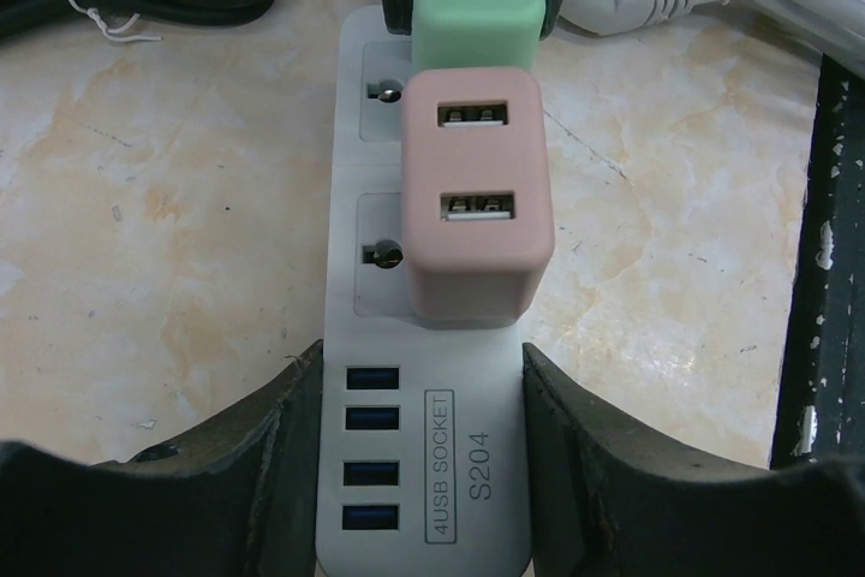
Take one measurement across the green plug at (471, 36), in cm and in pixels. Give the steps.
Real size ~ 2.5 cm
Edge pixels: (412, 36), (540, 36)
Apparent size = 540 - 412 = 128 px
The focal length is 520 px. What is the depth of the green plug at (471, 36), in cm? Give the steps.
Depth = focal length * real size / apparent size = 520 * 2.5 / 128 = 10.2 cm
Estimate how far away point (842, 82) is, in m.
0.196
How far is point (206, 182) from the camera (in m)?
0.176
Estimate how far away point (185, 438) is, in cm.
8.3
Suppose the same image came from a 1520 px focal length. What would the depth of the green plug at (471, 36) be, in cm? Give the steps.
Depth = focal length * real size / apparent size = 1520 * 2.5 / 128 = 29.7 cm
